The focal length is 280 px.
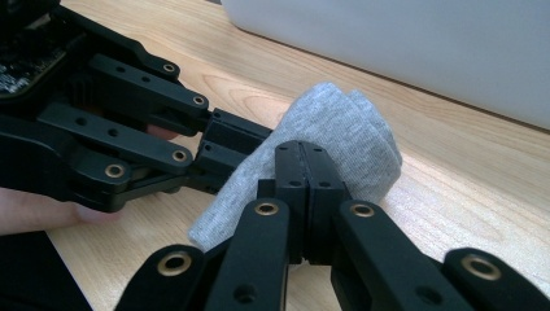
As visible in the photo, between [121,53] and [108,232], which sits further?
[108,232]

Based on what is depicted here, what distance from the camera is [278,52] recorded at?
0.700 ft

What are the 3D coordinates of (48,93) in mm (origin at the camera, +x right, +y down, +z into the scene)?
(-80, -22, 99)

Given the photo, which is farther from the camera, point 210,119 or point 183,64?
point 183,64

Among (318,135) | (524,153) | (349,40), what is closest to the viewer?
(318,135)

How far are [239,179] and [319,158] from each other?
1.10 inches

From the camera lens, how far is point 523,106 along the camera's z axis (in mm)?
134

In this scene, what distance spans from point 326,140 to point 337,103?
12mm

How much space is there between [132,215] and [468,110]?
193mm

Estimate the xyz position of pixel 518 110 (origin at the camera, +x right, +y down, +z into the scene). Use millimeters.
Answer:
(119, -22, 137)

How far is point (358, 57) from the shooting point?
176 mm

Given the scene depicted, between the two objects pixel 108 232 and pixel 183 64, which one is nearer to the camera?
pixel 108 232

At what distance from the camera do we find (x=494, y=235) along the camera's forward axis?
11.7 cm

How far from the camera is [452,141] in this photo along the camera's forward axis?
5.71 inches

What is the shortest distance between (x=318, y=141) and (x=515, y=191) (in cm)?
10.2

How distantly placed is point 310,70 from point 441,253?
13.4 centimetres

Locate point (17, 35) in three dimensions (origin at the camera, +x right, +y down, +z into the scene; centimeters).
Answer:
(-9.0, -4.2, 9.8)

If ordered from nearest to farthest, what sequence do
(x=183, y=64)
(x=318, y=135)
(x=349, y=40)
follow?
(x=318, y=135) < (x=349, y=40) < (x=183, y=64)

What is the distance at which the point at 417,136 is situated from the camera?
150 millimetres

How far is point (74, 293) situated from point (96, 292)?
0.046ft

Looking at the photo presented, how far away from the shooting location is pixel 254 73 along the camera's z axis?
205 mm

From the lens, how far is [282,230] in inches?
2.37

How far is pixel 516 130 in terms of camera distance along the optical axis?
14.2 cm
